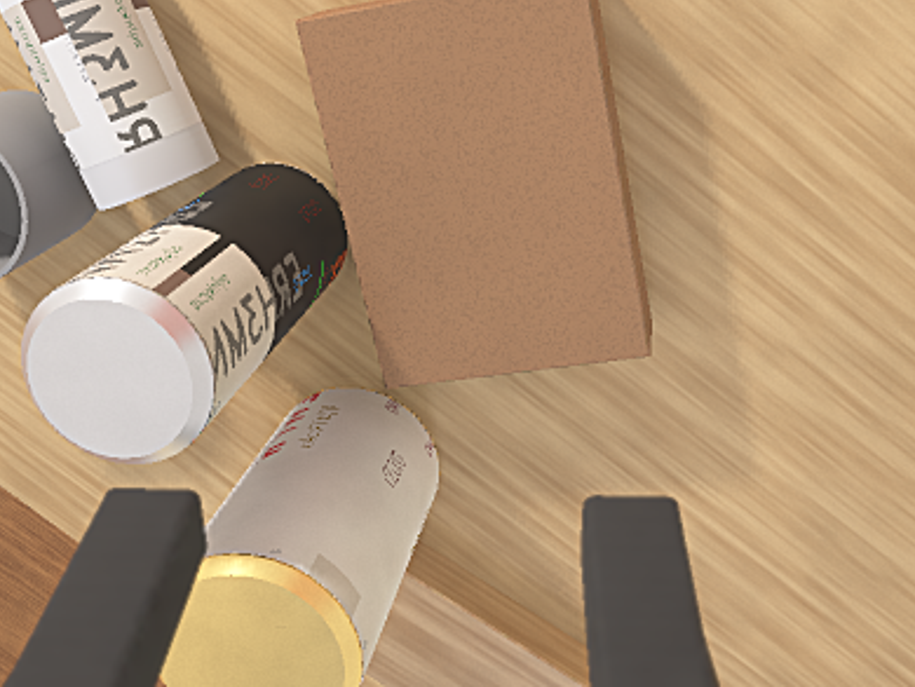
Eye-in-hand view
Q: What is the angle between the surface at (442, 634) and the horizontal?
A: 0 degrees
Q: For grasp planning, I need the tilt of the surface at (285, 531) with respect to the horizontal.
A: 90 degrees
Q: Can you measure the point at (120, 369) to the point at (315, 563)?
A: 3.3 inches
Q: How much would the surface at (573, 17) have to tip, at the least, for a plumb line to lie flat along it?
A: 90 degrees
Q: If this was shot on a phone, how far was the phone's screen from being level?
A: 25 degrees
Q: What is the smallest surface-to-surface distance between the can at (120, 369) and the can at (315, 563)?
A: 1.5 inches
